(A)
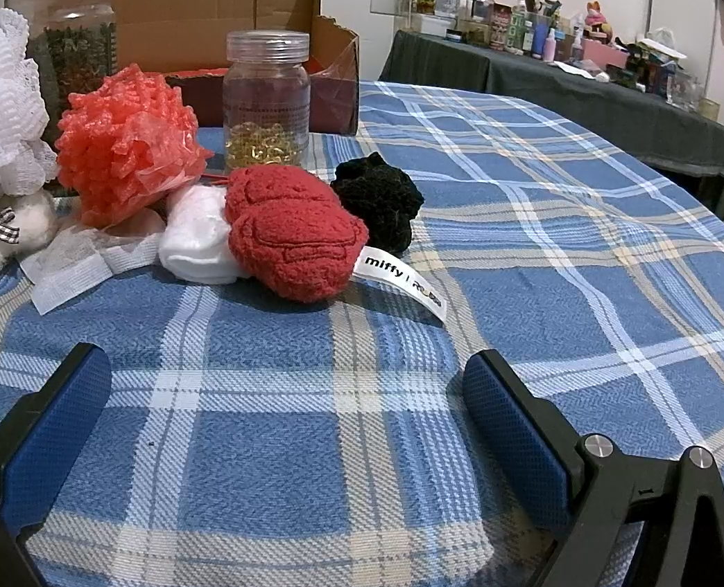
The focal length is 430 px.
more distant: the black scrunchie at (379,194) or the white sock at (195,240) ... black scrunchie
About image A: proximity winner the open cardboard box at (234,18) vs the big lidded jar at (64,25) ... big lidded jar
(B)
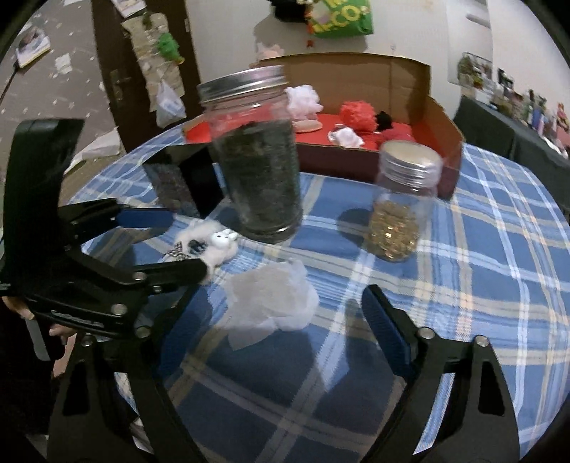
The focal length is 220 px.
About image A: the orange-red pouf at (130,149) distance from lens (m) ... 0.111
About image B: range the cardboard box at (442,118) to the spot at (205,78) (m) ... 1.789
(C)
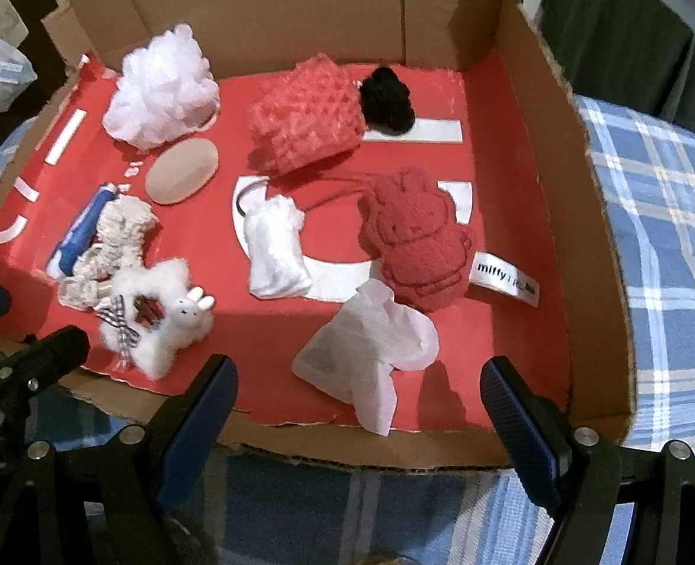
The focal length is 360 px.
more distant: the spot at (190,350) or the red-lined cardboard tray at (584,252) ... spot at (190,350)
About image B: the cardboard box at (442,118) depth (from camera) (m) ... 0.201
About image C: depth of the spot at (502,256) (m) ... 0.169
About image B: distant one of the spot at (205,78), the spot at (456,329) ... spot at (205,78)
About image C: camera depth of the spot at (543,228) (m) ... 0.143
